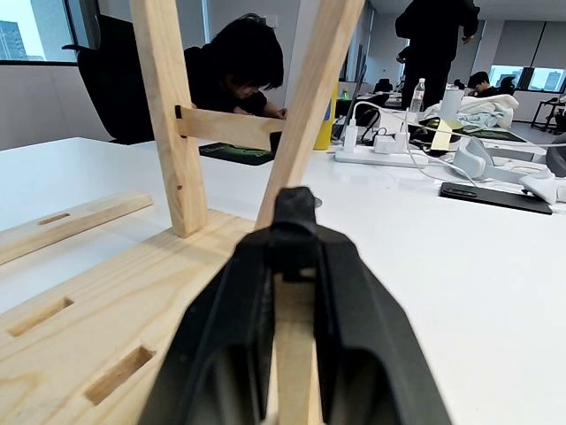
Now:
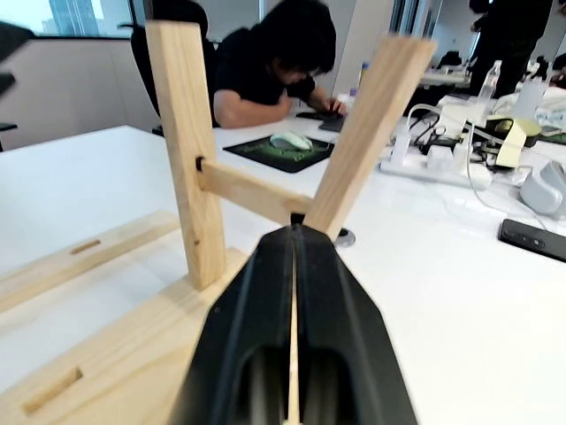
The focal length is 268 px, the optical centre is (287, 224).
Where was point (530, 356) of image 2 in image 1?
[478, 260]
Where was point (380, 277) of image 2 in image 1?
[348, 224]
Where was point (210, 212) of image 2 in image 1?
[191, 161]
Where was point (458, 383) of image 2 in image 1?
[424, 280]
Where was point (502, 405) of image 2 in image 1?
[463, 290]
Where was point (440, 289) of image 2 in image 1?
[399, 227]
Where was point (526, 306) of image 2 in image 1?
[469, 232]
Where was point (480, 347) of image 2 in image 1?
[437, 258]
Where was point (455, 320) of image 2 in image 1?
[415, 244]
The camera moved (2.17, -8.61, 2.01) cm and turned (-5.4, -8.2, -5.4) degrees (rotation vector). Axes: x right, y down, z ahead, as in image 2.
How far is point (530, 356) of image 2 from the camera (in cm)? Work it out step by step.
Same point in image 1: (478, 260)
Lens distortion: small
Corrected for the turn = (478, 260) rotated by (5.4, 8.2, 5.4) degrees = (536, 259)
Shift in y = 259 − 356 = -97 px
Pixels from centre = 259 − 224 = 35 px
Depth = (focal length × move down − pixels from centre × move ahead) ÷ shift = (268 × (-8.61) − 35 × 2.01) ÷ (-97) = (-2307.48 − 70.35) ÷ (-97) = -2377.83 ÷ (-97) = 24.5 cm
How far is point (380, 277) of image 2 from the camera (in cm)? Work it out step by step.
Same point in image 1: (348, 224)
Lens distortion: small
Corrected for the turn = (348, 224) rotated by (5.4, 8.2, 5.4) degrees = (391, 206)
Shift in y = 206 − 277 = -71 px
Pixels from centre = 206 − 224 = -18 px
Depth = (focal length × move down − pixels from centre × move ahead) ÷ shift = (268 × (-8.61) − (-18) × 2.01) ÷ (-71) = (-2307.48 − (-36.18)) ÷ (-71) = -2271.3 ÷ (-71) = 32.0 cm
